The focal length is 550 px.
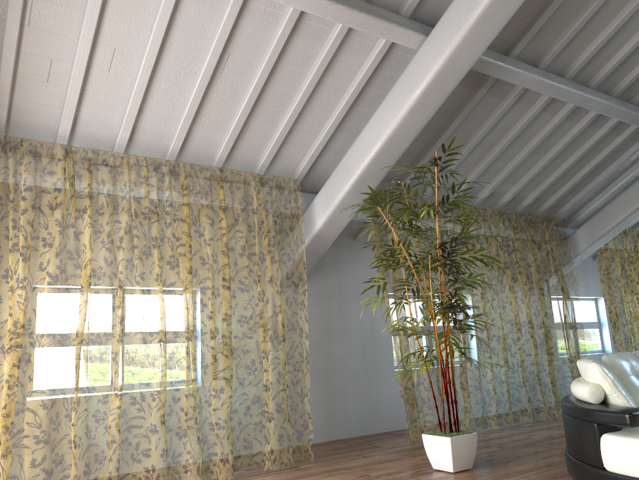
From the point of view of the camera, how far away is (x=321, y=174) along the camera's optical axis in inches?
220

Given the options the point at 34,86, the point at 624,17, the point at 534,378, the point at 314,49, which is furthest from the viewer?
the point at 534,378

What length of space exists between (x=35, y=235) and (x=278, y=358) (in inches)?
229

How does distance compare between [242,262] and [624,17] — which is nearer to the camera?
[624,17]

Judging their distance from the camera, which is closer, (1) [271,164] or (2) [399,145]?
(2) [399,145]

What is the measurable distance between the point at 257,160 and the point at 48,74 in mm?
1887

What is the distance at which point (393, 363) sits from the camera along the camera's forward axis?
21.8ft

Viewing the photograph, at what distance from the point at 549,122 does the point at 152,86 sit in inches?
165

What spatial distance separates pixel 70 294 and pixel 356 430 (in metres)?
7.51

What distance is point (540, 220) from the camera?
10868mm

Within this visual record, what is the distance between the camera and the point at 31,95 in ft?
12.9

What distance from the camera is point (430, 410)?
935 centimetres

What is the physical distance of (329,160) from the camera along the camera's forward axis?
17.9 feet

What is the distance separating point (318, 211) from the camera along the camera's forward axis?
5305mm

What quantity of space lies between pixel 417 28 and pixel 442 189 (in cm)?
255

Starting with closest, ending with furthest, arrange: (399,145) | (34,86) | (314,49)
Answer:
(34,86), (314,49), (399,145)

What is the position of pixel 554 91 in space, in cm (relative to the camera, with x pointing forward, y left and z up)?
(521, -221, 139)

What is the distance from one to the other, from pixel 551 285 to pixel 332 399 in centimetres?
747

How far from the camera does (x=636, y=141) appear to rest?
6886 mm

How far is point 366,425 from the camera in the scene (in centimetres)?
625

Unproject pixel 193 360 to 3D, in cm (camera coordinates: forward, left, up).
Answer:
(1988, 452, -434)

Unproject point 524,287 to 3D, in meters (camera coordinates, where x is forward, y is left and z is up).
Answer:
(14.18, -5.25, -1.21)

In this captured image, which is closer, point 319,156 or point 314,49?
point 314,49
